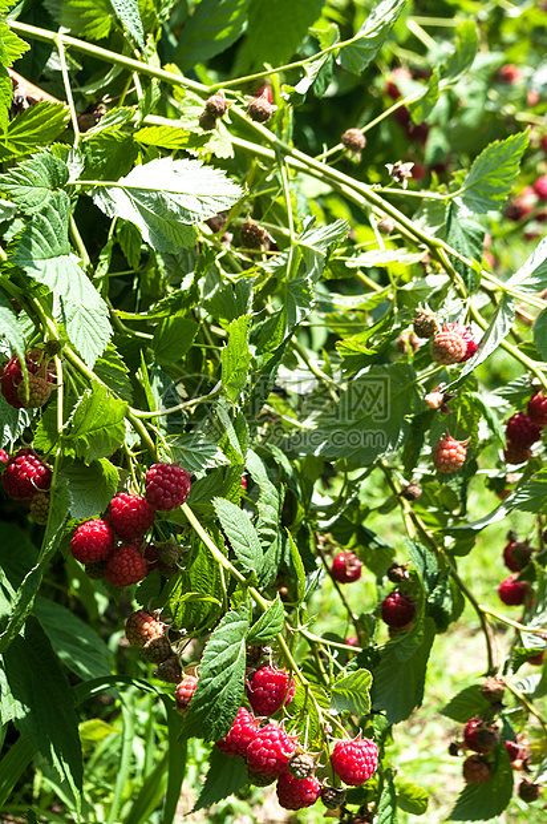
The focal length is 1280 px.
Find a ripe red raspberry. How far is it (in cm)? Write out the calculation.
Position in the image: (166, 487)
Opposite edges: (161, 511), (171, 464)
Apparent size = √((171 − 161)² + (511 − 464)²) = 48 px
Physical size ≈ 2.0 cm
Depth = focal length × physical size / apparent size = 1280 × 2.0 / 48 = 53.3 cm
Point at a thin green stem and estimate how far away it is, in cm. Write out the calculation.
Position in the image: (68, 88)
Opposite edges: (57, 35), (77, 146)
Apparent size = √((77 − 57)² + (146 − 35)²) = 113 px
Physical size ≈ 5.3 cm
Depth = focal length × physical size / apparent size = 1280 × 5.3 / 113 = 60.0 cm
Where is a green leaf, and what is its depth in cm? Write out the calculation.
Position in the image: (65, 277)
Opposite edges: (37, 214), (98, 355)
Apparent size = √((98 − 37)² + (355 − 214)²) = 154 px
Physical size ≈ 6.2 cm
Depth = focal length × physical size / apparent size = 1280 × 6.2 / 154 = 51.5 cm
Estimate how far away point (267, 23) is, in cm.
79.7
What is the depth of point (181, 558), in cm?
57.5
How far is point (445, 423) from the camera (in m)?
0.669
